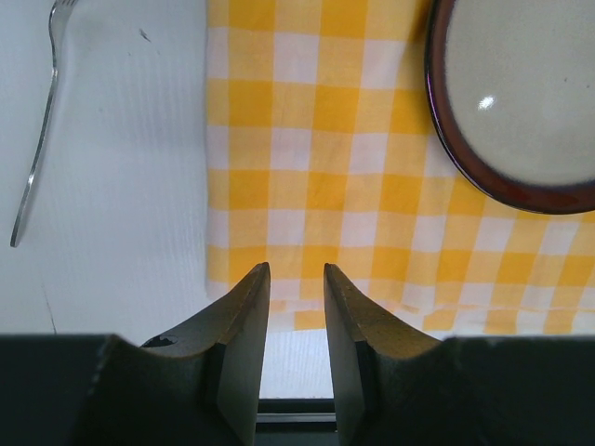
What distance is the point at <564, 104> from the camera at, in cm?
About 21.7 cm

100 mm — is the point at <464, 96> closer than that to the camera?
Nope

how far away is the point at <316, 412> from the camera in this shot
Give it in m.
About 0.311 m

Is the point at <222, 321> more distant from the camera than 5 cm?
Yep

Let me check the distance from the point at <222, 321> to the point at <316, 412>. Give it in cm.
About 26.5 cm

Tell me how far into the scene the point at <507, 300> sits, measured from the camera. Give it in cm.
About 27.3 cm

